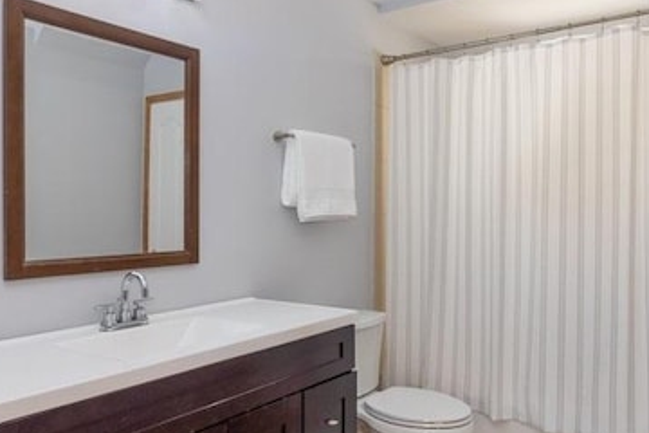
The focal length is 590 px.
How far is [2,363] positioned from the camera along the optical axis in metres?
1.46

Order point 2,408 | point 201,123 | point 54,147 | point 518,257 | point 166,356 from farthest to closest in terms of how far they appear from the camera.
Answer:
1. point 518,257
2. point 201,123
3. point 54,147
4. point 166,356
5. point 2,408

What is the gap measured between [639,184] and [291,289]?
4.93 ft

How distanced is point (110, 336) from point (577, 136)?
6.40 ft

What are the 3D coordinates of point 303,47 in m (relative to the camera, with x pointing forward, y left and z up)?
(2.62, 0.08, 0.75)

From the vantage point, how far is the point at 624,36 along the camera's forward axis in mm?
2298

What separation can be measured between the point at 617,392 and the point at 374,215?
4.62 feet

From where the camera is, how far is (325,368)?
1.92 metres

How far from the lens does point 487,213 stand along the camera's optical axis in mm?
2684

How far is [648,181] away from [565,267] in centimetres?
49

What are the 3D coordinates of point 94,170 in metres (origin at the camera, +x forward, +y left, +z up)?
(1.90, 0.71, 0.14)

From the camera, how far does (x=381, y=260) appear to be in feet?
10.1

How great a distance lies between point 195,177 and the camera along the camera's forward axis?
2.14 meters

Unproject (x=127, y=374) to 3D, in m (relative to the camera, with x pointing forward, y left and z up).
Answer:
(1.36, 0.44, -0.35)

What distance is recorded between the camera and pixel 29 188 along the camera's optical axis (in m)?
1.73

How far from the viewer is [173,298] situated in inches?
82.2

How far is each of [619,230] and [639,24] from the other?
84 centimetres

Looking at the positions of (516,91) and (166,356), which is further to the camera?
(516,91)

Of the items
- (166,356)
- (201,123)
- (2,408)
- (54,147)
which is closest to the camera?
(2,408)

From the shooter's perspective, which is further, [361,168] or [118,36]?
[361,168]

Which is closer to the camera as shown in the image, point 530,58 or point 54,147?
point 54,147

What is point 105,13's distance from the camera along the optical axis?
190 centimetres

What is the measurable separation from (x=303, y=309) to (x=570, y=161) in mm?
1308
